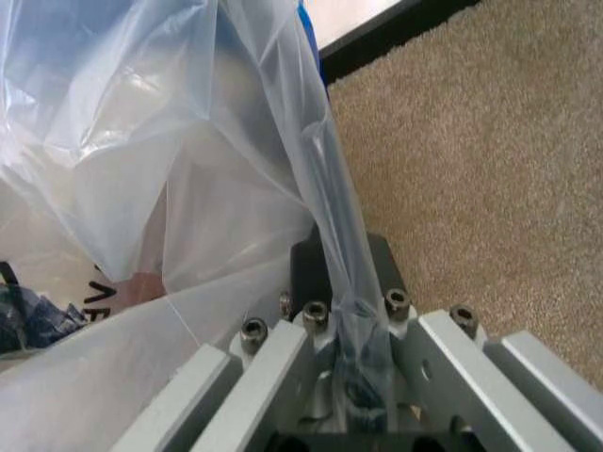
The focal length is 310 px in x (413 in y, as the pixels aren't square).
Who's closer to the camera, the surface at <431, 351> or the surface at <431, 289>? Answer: The surface at <431, 351>.
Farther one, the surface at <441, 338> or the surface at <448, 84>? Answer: The surface at <448, 84>.
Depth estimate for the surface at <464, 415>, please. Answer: Roughly 0.067 metres.
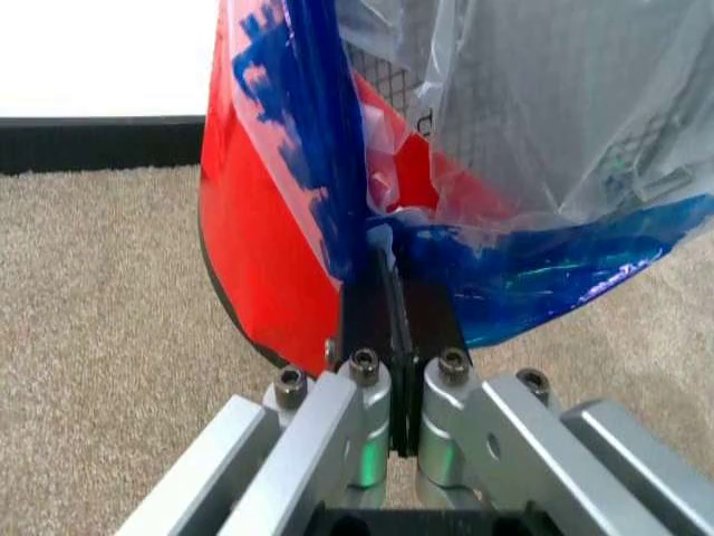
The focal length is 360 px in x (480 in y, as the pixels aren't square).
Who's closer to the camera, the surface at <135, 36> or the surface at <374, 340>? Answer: The surface at <374, 340>.
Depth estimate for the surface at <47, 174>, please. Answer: Roughly 0.404 metres.
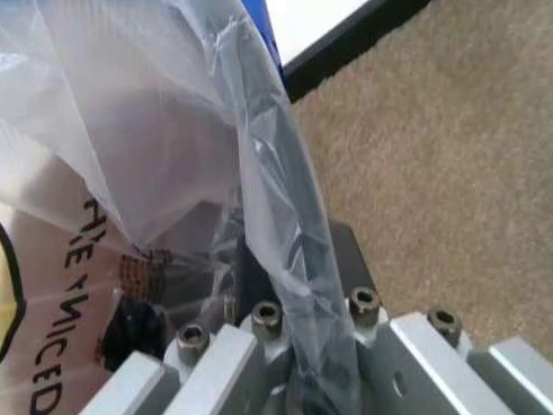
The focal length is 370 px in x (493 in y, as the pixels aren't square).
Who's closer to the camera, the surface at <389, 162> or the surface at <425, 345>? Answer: The surface at <425, 345>.
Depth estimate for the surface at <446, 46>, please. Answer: Roughly 0.416 metres.
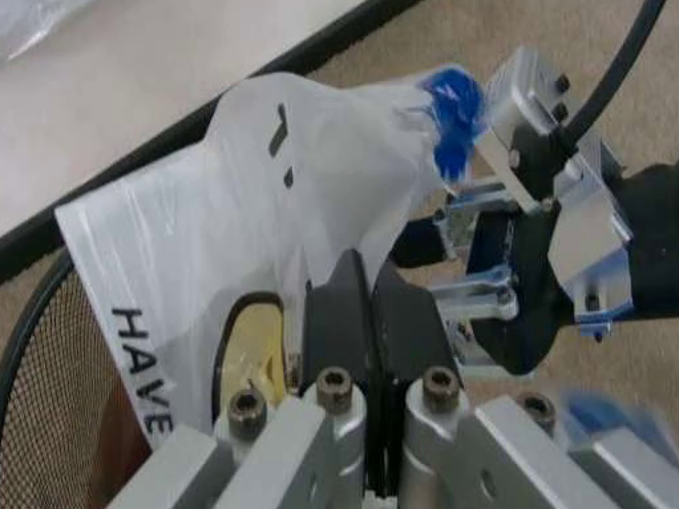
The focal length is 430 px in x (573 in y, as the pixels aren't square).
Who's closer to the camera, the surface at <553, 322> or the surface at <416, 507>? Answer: The surface at <416, 507>.
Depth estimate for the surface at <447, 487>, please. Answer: Roughly 0.090 metres.
